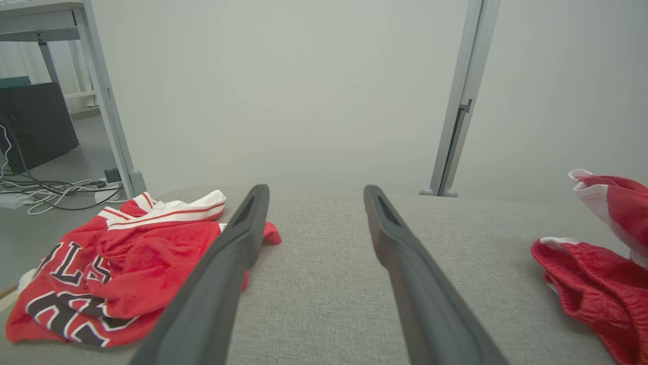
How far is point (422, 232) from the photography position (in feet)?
1.115

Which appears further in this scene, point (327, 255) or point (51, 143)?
point (51, 143)

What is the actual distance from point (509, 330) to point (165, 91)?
89.0 cm

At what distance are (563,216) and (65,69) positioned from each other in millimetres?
3972

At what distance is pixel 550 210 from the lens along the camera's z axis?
1.374 ft

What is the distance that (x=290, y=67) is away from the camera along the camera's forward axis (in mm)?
649

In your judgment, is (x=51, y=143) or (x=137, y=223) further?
(x=51, y=143)

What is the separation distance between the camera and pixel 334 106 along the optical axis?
678mm

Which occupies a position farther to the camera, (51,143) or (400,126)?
(51,143)

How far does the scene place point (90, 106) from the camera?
276.6 cm

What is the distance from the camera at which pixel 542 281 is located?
0.854ft

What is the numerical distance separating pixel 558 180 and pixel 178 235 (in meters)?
0.945

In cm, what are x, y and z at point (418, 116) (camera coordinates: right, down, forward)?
(25.6, -16.1, 66.6)

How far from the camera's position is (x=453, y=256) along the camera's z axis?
0.296 meters

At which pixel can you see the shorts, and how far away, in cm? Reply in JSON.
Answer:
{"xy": [593, 274], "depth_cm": 20.6}

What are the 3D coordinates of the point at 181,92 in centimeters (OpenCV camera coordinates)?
(-41.2, -24.5, 70.5)

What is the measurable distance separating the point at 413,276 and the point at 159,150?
3.040 ft

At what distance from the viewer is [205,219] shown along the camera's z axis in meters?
0.340
